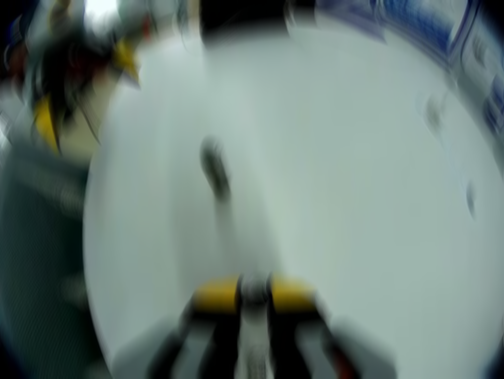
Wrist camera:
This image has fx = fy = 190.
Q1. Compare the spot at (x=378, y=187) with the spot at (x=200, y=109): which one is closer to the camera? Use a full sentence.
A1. Between the spot at (x=378, y=187) and the spot at (x=200, y=109), the one that comes first in depth is the spot at (x=378, y=187).

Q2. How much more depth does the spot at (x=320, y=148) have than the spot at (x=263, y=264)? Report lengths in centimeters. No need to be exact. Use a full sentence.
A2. Along the optical axis, the spot at (x=320, y=148) is offset behind the spot at (x=263, y=264) by 4 cm.

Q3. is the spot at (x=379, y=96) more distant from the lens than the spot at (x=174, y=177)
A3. yes

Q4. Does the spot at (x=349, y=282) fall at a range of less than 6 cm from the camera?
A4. no

